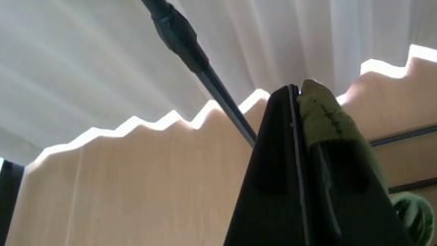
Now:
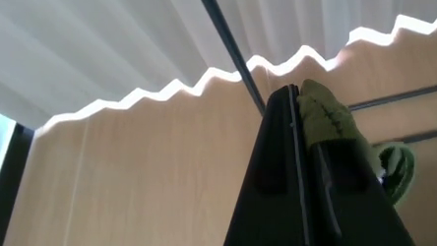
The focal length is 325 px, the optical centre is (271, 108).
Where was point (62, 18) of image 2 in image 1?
[49, 58]
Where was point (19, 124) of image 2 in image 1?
[7, 161]
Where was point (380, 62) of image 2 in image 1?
[393, 95]
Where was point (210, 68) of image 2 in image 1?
[209, 101]
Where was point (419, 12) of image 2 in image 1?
[434, 41]
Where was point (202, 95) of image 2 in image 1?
[202, 129]
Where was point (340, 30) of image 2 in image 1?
[351, 64]
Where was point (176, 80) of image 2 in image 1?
[174, 111]
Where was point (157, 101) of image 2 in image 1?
[155, 130]
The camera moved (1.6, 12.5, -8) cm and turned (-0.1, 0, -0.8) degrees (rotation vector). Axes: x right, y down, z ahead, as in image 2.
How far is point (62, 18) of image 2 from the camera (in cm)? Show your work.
Same point in image 1: (49, 58)
Lens distortion: small
With the camera's turn undone = (49, 58) rotated by (0.1, 0, 0.8) degrees = (50, 54)
Disparity in y = 54 - 18 = 36 px
Pixels from centre = 54 - 108 = -54 px
Depth = (focal length * move down - pixels from centre * move ahead) / disparity = (325 * 12.5 - (-54) * (-8)) / 36 = (4062.5 - 432) / 36 = 3630.5 / 36 = 100.8 cm
